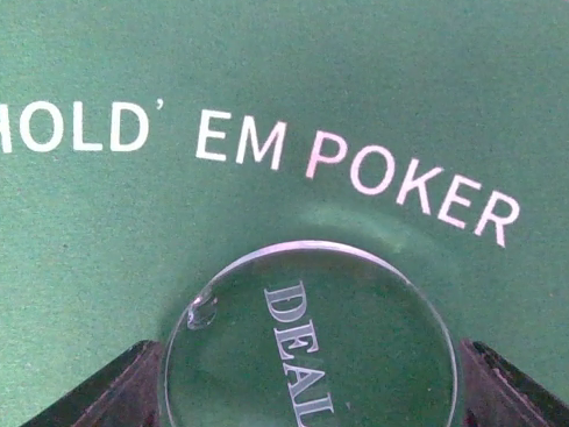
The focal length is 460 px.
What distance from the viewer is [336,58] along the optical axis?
0.096 m

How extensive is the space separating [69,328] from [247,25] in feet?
0.250

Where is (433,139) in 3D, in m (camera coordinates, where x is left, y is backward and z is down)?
(-0.032, -0.096, -0.016)

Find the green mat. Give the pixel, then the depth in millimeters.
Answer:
(73,31), 98 millimeters

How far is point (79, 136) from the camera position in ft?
0.324

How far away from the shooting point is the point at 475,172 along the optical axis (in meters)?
0.096

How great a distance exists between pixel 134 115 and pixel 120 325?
0.149ft

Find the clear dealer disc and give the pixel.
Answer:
[312,357]

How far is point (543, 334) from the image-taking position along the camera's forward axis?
9.6 centimetres

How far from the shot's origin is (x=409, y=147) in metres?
0.096

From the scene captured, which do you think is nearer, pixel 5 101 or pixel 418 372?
pixel 418 372

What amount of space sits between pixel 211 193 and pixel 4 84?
51 millimetres

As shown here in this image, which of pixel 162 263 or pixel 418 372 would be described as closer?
pixel 418 372

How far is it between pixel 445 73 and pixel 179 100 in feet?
0.187

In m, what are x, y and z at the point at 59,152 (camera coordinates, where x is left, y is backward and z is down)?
(0.048, -0.099, -0.013)

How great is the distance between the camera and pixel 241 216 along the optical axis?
9.8cm

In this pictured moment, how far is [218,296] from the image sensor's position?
0.095m

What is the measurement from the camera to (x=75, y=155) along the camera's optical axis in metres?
0.099
